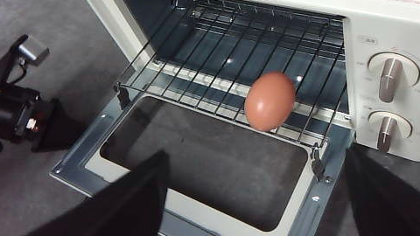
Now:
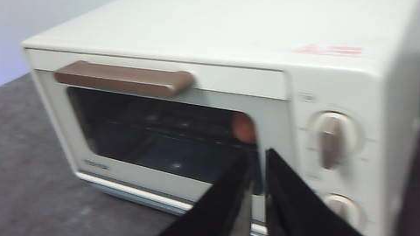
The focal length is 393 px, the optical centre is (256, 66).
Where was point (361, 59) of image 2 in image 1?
out of view
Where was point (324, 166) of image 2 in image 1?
[381, 98]
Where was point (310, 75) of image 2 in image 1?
[374, 23]
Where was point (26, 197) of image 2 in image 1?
[96, 90]
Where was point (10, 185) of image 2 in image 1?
[79, 79]
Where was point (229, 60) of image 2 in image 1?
[289, 1]
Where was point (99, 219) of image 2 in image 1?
[166, 111]
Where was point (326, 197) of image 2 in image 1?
[378, 113]
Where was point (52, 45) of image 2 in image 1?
out of view
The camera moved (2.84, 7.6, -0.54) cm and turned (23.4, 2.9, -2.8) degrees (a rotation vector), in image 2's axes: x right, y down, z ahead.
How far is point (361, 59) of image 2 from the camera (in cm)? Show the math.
Same point in image 1: out of view, so can't triangulate
Depth ≈ 25.3 cm
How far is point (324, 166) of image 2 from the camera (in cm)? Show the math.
Same point in image 1: (381, 98)
Lens distortion: small
With the camera's turn undone = (381, 98) rotated by (-23.4, -2.9, 2.8) degrees = (368, 280)
Shift in y = 280 − 166 = 114 px
Pixels from centre = 280 − 66 = 214 px
Depth = (focal length × move down − pixels from centre × move ahead) ÷ shift = (393 × 7.6 − 214 × (-0.54)) ÷ 114 = (2986.8 − (-115.56)) ÷ 114 = 3102.36 ÷ 114 = 27.2 cm
